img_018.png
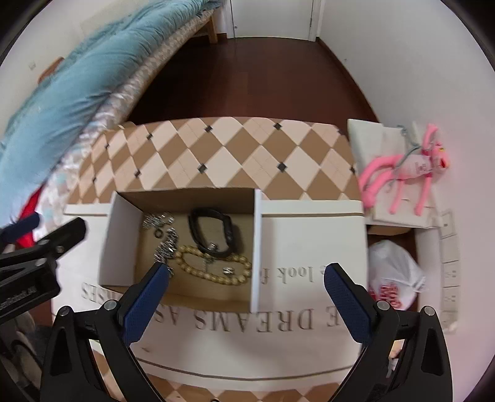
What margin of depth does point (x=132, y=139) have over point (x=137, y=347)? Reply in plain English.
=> Point (x=132, y=139) is farther by 12.9 centimetres.
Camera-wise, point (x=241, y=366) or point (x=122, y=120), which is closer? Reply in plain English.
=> Point (x=241, y=366) is closer to the camera.
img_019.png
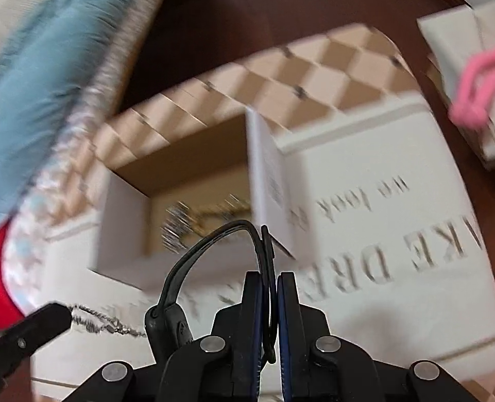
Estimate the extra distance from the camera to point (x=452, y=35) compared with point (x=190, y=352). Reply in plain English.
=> 49.4 centimetres more distance.
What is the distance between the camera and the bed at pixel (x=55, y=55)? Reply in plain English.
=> Roughly 55.2 centimetres from the viewpoint.
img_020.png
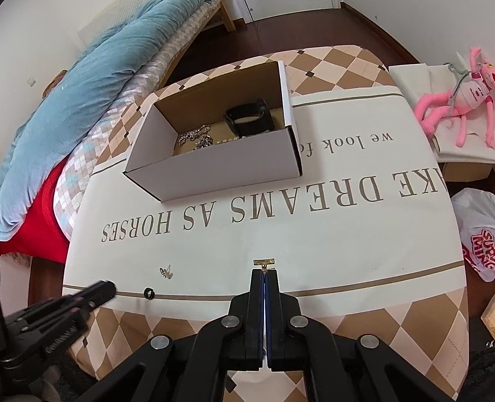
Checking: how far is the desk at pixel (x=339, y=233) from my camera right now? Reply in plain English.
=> Looks like 18.6 centimetres.
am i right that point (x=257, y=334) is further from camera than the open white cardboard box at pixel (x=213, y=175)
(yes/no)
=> No
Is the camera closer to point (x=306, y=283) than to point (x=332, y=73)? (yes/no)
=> Yes
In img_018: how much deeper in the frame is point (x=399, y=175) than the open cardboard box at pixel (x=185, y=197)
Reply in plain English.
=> Point (x=399, y=175) sits 30.3 centimetres further back.
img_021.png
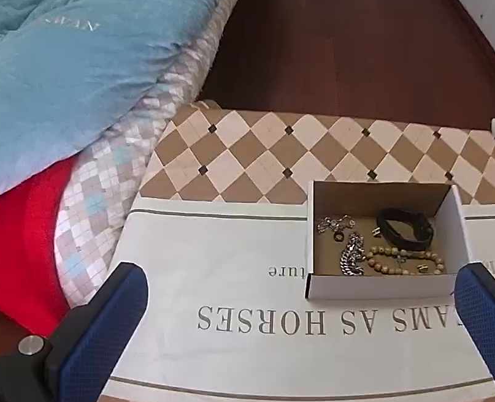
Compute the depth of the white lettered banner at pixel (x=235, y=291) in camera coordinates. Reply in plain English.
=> 43.4 centimetres, roughly.
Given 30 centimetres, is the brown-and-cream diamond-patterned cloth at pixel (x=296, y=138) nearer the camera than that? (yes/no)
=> No
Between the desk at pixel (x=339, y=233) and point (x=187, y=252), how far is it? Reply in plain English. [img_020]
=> Best guess: 15.3 centimetres.
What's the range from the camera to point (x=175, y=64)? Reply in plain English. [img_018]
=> Approximately 122.2 centimetres.
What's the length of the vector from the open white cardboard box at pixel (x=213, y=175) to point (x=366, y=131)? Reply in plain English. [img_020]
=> Straight line: 17.7 centimetres.
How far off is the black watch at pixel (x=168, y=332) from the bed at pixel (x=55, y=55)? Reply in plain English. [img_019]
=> I get 69.5 centimetres.
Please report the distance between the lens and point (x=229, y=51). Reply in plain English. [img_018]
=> 125.1 centimetres, roughly.
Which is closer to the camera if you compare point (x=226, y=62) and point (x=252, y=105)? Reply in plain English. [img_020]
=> Point (x=252, y=105) is closest.
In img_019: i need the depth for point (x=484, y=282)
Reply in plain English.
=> 18.8 centimetres, roughly.
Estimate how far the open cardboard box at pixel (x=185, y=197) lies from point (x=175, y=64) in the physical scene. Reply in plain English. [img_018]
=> I get 170.6 centimetres.
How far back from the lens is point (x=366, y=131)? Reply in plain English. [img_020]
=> It's roughly 22.4 centimetres from the lens.
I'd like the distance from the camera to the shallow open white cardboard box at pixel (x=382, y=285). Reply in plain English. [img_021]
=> Roughly 37.4 centimetres.
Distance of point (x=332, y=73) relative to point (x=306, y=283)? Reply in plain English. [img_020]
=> Best guess: 29.8 centimetres.
